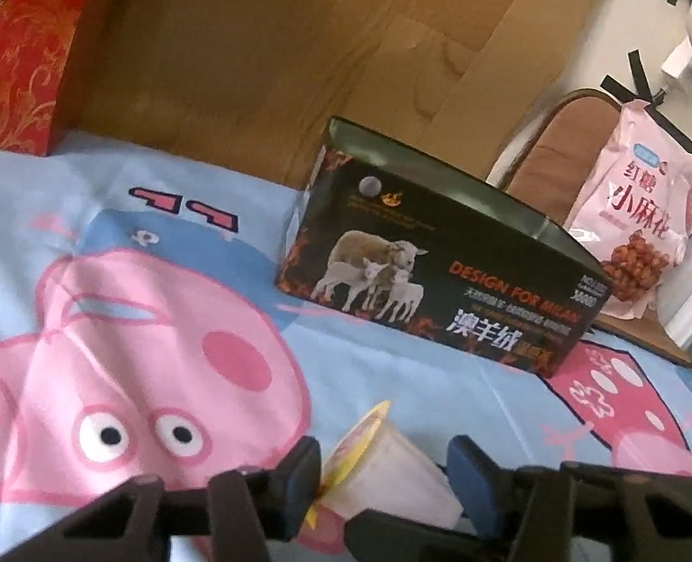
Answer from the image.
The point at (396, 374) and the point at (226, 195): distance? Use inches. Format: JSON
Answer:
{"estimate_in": 7.5}
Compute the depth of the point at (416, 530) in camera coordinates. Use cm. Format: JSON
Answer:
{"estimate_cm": 12.0}
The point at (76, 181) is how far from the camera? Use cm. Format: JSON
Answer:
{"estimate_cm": 27.1}
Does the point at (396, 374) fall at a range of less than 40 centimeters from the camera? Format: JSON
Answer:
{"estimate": true}
